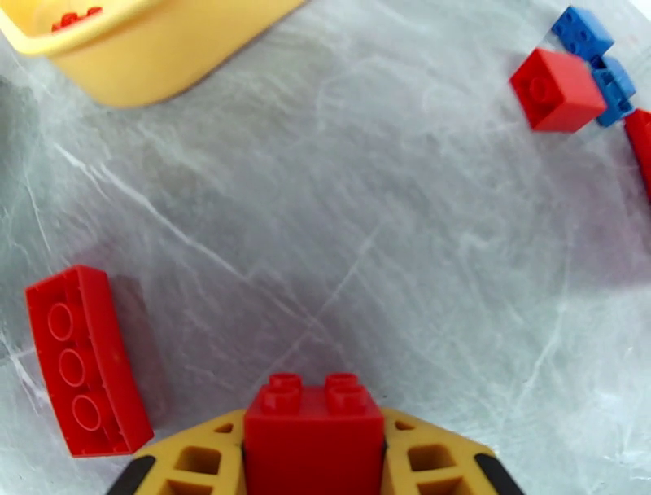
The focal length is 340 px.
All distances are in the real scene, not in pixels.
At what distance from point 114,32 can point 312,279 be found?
0.342ft

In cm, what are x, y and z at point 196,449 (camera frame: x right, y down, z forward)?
(-2.7, 4.4, 6.5)

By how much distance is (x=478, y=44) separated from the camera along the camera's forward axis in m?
0.141

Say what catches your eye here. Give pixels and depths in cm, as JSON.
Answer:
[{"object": "gray counter", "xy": [367, 244], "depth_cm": 12.0}, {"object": "long red brick", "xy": [85, 361], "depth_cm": 8.8}, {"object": "small red brick", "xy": [314, 431], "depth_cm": 6.5}]

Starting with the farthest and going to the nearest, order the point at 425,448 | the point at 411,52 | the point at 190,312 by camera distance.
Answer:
the point at 411,52, the point at 190,312, the point at 425,448

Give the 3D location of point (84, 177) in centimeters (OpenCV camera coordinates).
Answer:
(-10.1, -3.4, 11.9)

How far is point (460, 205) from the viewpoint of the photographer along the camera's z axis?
0.408 ft

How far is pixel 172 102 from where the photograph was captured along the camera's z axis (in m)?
0.126

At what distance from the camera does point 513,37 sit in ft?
0.475

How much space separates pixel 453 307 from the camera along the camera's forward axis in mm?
118

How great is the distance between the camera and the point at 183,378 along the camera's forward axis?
10.9cm

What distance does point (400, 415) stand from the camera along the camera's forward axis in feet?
0.271

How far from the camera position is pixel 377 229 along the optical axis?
121mm

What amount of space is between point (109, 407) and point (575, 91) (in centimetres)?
22.5

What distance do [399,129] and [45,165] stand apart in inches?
6.48

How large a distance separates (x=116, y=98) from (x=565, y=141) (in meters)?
0.213

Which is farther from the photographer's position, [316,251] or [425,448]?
[316,251]

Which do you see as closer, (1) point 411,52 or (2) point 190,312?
(2) point 190,312
